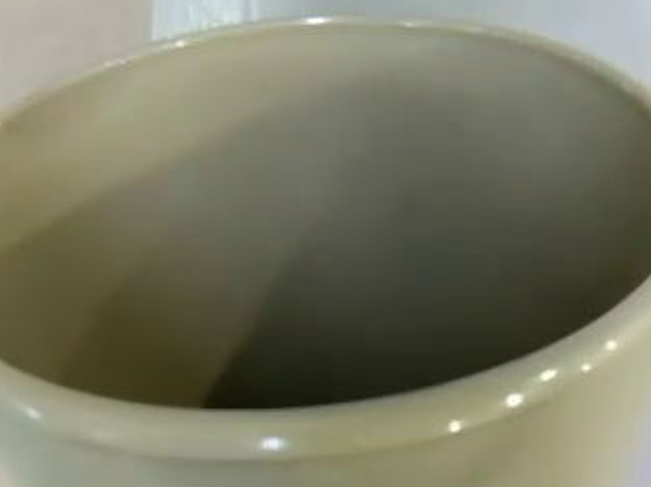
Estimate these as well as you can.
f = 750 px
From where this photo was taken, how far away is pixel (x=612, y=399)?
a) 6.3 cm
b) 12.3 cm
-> a
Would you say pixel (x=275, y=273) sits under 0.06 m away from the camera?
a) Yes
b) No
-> b
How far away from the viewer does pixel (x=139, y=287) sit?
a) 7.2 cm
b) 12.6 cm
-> b
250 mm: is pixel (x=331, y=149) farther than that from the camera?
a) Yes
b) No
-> b
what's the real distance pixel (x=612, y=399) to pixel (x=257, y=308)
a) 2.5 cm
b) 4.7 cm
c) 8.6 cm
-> c
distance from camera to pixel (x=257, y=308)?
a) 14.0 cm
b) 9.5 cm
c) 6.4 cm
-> a
